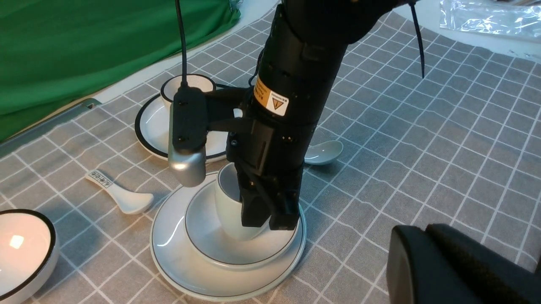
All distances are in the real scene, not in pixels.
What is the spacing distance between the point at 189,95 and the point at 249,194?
103 millimetres

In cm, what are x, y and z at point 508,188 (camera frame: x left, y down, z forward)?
(-32.5, 4.4, 52.7)

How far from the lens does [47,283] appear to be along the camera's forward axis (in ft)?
1.372

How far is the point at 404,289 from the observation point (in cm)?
9.8

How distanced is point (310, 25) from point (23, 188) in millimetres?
470

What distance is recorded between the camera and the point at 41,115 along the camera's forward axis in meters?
0.612

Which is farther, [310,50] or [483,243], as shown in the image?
[483,243]

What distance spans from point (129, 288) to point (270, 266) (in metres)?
0.154

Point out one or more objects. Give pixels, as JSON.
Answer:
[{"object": "black-rimmed cup", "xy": [187, 82]}]

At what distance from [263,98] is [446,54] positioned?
646 mm

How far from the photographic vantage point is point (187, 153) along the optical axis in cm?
26.1

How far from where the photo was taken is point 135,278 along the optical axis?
423 mm

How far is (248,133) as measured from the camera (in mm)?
300

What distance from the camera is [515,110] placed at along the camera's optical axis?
65.5cm

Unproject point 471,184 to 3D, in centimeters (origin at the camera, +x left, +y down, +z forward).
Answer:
(-27.6, 3.9, 53.3)

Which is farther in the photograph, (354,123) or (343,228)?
(354,123)

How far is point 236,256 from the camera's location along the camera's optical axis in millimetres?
420

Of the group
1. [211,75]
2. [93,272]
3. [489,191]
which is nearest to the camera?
[93,272]
